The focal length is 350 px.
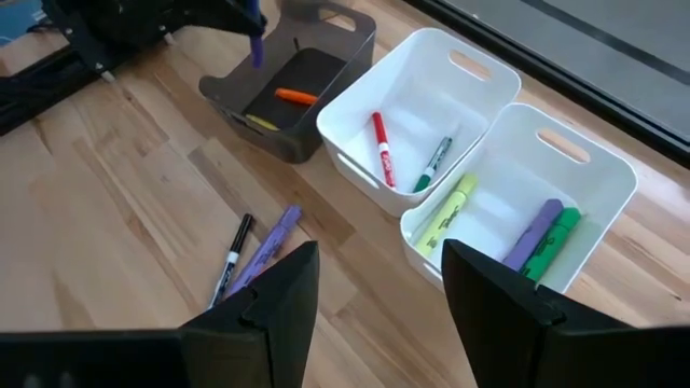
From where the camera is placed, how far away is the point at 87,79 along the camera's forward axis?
1.676 ft

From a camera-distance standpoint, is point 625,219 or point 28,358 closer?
point 28,358

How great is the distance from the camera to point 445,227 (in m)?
0.369

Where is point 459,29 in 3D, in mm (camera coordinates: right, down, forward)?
(158, -241, 508)

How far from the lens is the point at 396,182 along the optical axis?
40.7cm

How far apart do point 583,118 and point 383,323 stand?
35.3 cm

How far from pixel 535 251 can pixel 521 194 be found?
0.071 m

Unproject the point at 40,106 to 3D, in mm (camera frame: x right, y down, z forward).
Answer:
(-443, -127, 493)

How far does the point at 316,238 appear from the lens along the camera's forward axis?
0.391 metres

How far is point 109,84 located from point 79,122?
0.234 ft

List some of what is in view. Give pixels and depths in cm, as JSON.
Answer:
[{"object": "orange marker", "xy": [293, 95], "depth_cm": 46.4}]

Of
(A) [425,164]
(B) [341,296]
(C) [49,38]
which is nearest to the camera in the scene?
(B) [341,296]

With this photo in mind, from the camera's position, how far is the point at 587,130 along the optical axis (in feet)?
1.393

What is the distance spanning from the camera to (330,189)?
41.6 centimetres

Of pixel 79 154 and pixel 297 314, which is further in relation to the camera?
pixel 79 154

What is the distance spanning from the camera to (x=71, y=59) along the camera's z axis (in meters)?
0.515

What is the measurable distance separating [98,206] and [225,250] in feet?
0.595

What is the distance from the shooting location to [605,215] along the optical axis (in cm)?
32.4
